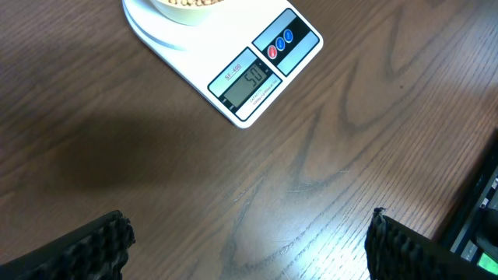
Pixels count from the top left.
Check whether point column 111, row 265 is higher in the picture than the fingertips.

no

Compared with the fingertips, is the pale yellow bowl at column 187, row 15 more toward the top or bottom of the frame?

top

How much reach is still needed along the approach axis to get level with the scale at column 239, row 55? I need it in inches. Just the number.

8.7

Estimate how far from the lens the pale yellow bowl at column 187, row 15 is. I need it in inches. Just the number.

9.3

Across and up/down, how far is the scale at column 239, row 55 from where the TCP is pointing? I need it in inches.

0.5 to the left; 1.3 up

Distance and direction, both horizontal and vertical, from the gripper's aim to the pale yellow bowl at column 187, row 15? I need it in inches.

2.3 to the left; 2.9 up

